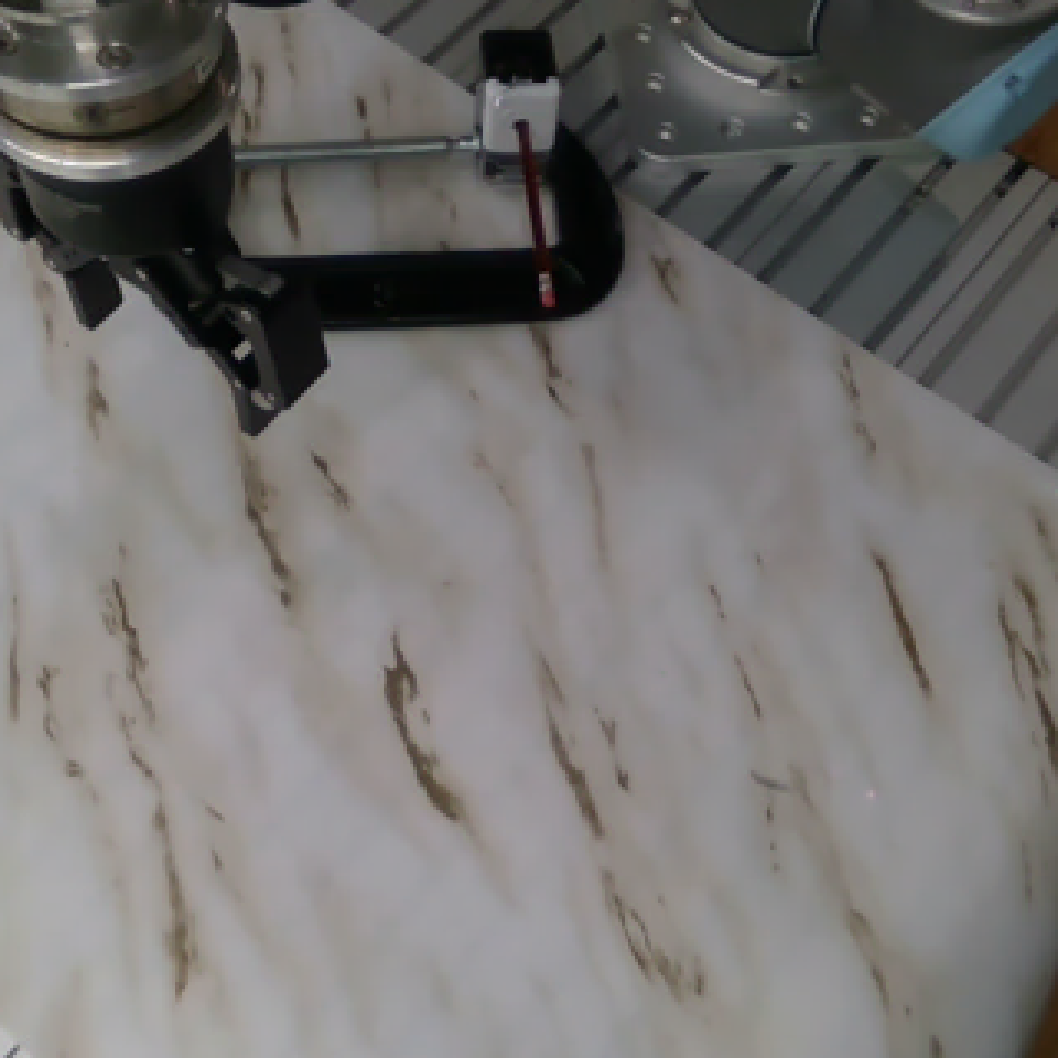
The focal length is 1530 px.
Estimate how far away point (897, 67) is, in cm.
89.2
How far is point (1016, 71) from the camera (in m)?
0.850
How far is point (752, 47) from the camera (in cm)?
99.5
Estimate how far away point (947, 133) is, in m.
0.893
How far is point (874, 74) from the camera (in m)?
0.912
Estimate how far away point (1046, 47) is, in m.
0.845
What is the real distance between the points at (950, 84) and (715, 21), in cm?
18.6
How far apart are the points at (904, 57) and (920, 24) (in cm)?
2.9
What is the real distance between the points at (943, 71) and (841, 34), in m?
0.074
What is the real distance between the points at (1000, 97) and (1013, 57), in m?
0.022
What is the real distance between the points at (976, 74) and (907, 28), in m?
0.047
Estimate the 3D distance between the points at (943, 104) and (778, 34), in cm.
14.1
